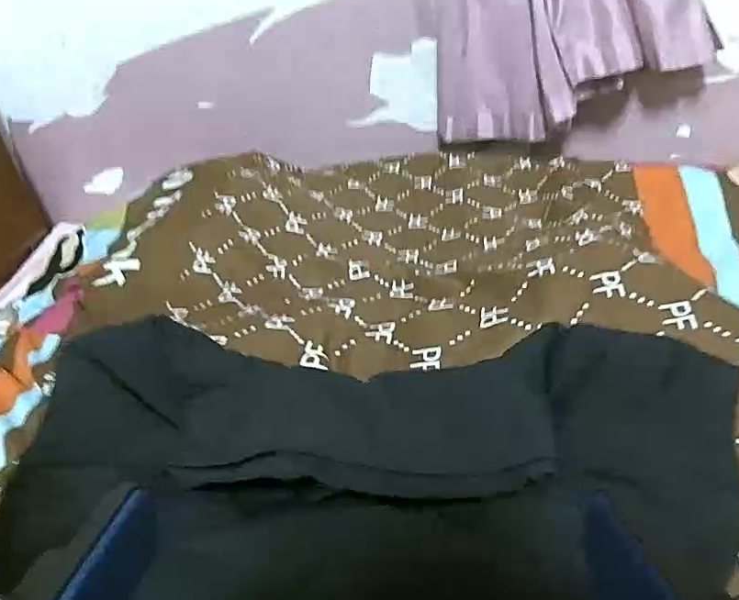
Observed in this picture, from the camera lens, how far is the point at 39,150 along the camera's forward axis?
45.18 inches

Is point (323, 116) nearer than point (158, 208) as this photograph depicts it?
No

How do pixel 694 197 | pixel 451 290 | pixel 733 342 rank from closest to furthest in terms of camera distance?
pixel 733 342
pixel 451 290
pixel 694 197

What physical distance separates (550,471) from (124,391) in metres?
0.312

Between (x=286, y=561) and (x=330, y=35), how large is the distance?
0.893 meters

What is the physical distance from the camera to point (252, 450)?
32.5cm

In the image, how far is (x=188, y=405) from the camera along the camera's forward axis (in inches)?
15.29

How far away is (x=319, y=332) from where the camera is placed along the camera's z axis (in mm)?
530

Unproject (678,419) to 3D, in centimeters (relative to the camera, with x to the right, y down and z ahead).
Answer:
(18.6, 6.9, 29.8)

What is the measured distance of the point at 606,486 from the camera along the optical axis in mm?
282

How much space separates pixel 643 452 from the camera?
0.949 ft

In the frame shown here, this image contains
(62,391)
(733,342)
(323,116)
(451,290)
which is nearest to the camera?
(733,342)

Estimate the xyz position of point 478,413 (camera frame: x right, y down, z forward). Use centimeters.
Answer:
(6.8, 7.0, 34.2)

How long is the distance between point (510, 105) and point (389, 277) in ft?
1.399

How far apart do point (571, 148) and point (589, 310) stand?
0.605 meters

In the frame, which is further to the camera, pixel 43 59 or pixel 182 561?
pixel 43 59

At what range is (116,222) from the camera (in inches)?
33.94

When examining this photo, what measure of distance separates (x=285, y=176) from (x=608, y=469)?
2.292 feet

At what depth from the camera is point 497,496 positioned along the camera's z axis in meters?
0.298

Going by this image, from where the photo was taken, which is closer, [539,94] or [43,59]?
[539,94]

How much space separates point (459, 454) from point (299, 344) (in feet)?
0.743

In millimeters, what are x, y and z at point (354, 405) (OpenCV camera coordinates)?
(-9, 66, 354)

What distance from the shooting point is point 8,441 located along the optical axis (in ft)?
1.742
